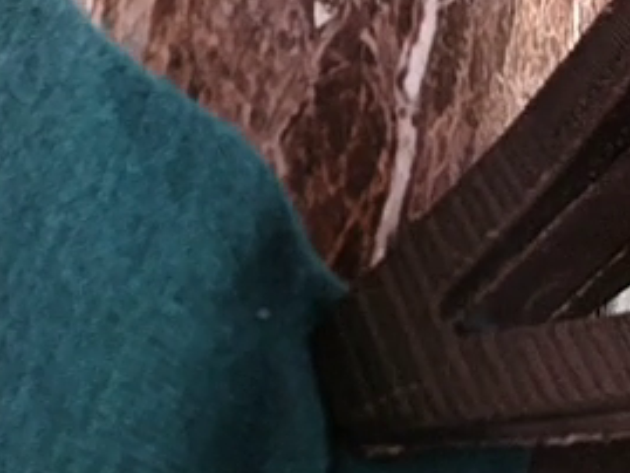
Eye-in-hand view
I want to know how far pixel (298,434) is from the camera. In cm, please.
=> Approximately 8.0 cm.
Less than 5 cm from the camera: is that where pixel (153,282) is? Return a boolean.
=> false
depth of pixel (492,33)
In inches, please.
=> Depth: 5.6 in.
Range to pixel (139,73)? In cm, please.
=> That's 6.5 cm.
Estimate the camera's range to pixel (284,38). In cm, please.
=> Somewhere near 9.0 cm.
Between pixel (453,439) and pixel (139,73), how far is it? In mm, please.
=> Looks like 46 mm.
